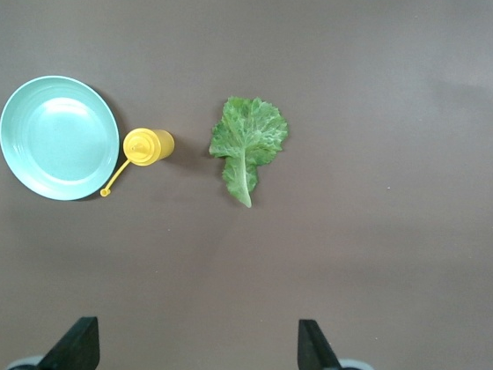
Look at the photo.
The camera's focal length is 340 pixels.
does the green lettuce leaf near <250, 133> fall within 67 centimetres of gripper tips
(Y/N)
Y
